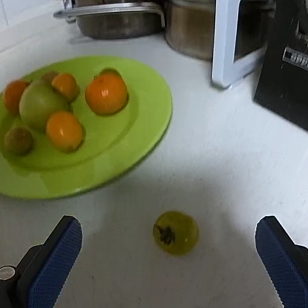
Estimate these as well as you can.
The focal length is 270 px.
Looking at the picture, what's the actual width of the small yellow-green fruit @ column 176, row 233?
0.03 m.
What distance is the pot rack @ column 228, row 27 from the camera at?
0.23 m.
